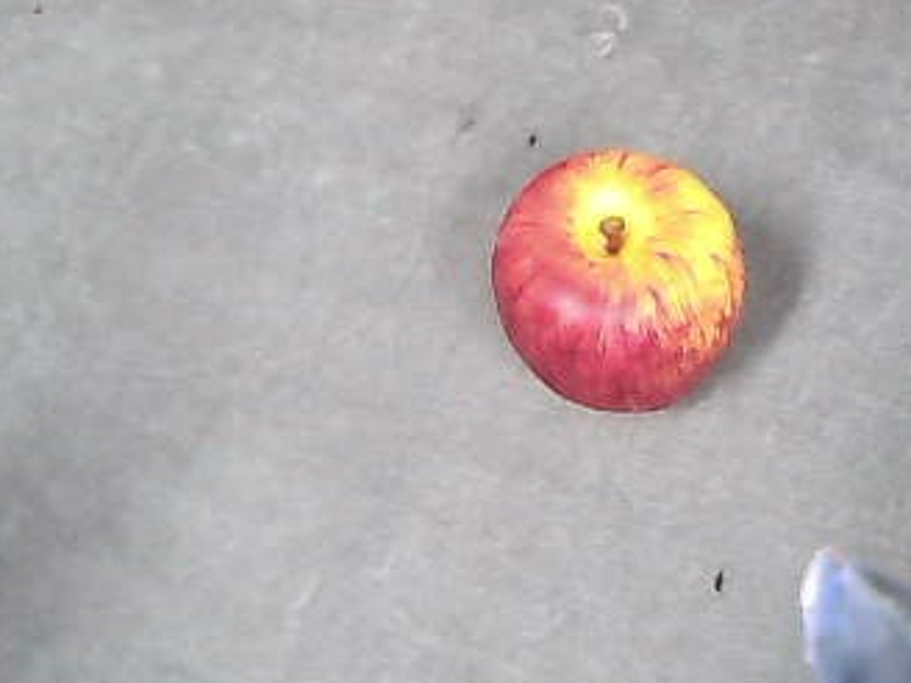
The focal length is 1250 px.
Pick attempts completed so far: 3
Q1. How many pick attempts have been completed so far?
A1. 3 pick attempts have been completed so far.

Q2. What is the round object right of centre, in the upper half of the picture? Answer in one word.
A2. Apple

Q3. how far ahead along the gripper direction is the apple at (617, 276)
A3. Approx. 208 mm.

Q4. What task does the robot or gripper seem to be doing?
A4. Reaching to pick up a fruit

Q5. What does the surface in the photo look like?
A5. Plain grey, with a few marks

